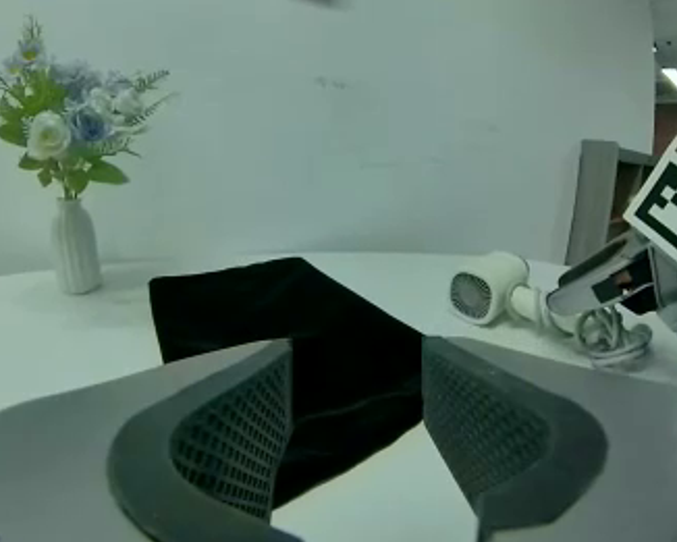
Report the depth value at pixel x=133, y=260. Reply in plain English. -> Depth: 50.0 cm.
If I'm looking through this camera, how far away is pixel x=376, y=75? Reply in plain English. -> It's roughly 53.6 cm from the lens.
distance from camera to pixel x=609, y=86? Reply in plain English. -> Maybe 87.7 cm.
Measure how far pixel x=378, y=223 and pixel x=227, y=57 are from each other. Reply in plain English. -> Roughly 43.8 cm in a straight line.
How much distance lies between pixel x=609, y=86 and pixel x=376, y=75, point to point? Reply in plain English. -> Roughly 115.7 cm.
